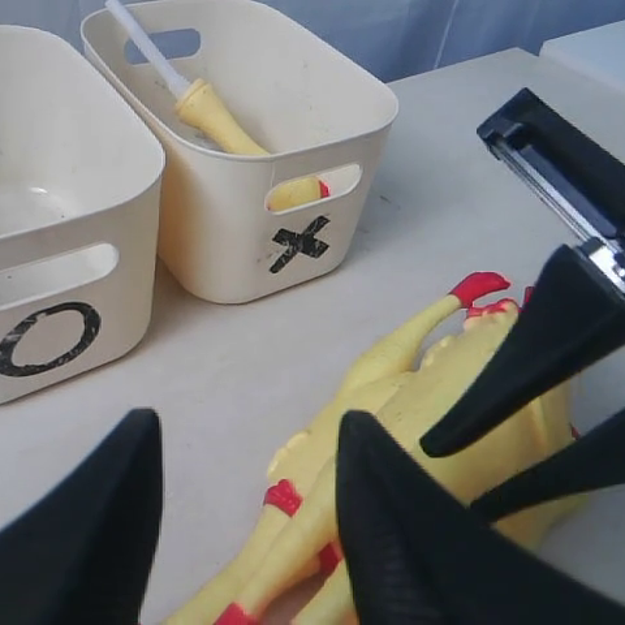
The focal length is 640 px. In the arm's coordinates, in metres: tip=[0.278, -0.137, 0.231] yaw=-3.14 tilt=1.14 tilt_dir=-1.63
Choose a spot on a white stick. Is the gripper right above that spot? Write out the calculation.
White stick: at (215, 119)
Going straight down, the gripper lands: below the picture
Gap right in the picture ~ -0.005 m
Gap up in the picture ~ 0.404 m
Picture right, in the arm's axes = (cos(yaw), sin(yaw)) = (cos(-3.14), sin(-3.14)) = (-1.000, -0.002)
Picture up, in the arm's axes = (-sin(yaw), cos(yaw)) = (0.002, -1.000)
Move = gap right * picture right + gap up * picture up = -0.005 * (-1.000, -0.002) + 0.404 * (0.002, -1.000) = (0.006, -0.404) m
New position = tip + move = (0.278, -0.137) + (0.006, -0.404) = (0.284, -0.541) m
Distance to move = sqrt(0.006**2 + (-0.404)**2) = 0.404 m
Lined up (within 0.02 m)? 0.404 >= 0.02, so no
